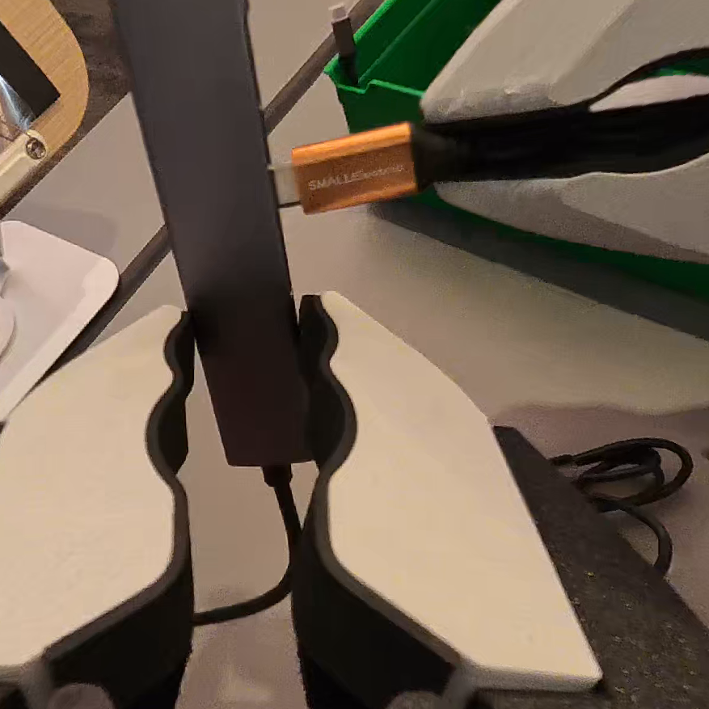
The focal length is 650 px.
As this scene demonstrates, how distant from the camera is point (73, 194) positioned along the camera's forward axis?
0.545 m

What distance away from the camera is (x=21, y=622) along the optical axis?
62mm

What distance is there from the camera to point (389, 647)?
2.68 inches

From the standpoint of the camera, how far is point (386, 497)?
0.083 m

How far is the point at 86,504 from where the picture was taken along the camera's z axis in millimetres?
76

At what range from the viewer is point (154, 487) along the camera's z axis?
0.080 meters

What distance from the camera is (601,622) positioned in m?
0.073

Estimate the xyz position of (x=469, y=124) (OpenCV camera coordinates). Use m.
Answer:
(0.017, -0.037, 0.109)

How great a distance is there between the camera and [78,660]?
0.199 ft

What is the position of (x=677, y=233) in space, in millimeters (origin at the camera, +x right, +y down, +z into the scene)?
(51, -20, 116)

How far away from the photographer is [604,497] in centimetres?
34.1

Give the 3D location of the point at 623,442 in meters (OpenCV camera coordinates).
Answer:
(0.127, 0.044, 0.346)
